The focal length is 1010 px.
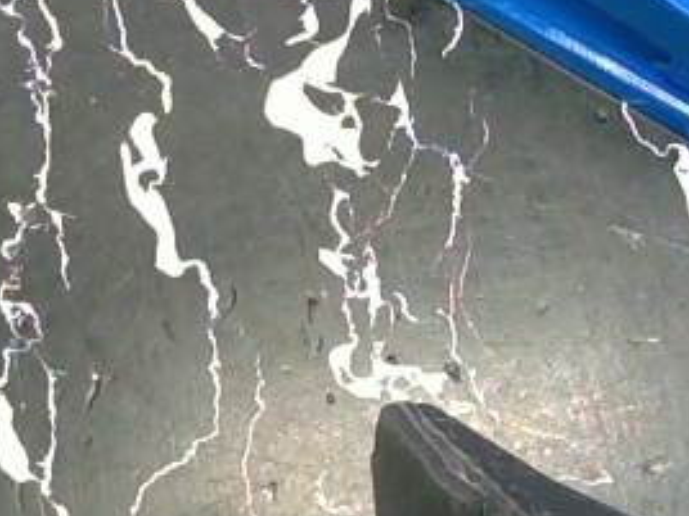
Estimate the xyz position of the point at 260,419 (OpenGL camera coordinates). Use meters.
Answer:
(-0.023, -0.044, -0.275)

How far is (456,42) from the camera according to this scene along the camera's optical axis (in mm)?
303

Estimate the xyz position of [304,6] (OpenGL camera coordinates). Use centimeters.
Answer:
(-1.3, 7.5, -30.9)

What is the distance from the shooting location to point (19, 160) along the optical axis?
0.301 metres

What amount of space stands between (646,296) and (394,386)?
69 mm

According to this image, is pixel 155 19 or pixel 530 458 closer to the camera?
pixel 530 458

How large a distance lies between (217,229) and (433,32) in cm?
8.5

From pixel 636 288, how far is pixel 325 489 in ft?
0.317

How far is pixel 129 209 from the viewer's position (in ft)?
0.966

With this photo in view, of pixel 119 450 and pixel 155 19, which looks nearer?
pixel 119 450

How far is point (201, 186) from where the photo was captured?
29.5 centimetres

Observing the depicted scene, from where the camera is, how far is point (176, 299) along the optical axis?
0.938 ft

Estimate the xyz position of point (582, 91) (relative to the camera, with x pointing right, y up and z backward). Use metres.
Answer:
(0.064, 0.046, -0.296)

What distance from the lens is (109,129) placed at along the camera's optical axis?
0.302 metres

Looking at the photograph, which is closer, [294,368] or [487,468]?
[487,468]

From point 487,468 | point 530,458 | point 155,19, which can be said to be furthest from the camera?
point 155,19

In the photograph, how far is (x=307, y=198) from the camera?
0.292m

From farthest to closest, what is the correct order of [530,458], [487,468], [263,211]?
[263,211] > [530,458] > [487,468]

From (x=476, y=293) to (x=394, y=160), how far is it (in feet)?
0.147

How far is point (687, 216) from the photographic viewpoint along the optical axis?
284 mm

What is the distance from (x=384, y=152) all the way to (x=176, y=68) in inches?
2.72

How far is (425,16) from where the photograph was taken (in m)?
0.306

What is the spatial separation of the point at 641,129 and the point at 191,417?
14.5 cm
